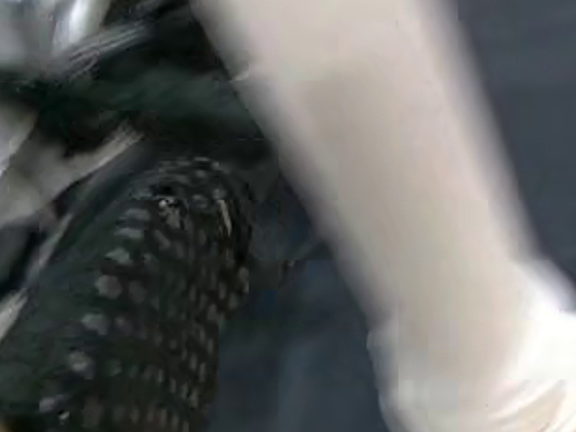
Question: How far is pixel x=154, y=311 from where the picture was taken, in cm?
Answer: 7.7

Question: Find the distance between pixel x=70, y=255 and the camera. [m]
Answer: 0.084

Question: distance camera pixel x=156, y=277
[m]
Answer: 0.080

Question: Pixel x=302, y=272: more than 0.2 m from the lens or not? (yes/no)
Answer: yes

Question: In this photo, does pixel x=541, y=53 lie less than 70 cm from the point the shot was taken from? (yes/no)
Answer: yes

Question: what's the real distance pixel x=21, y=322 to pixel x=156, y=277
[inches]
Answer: 0.5

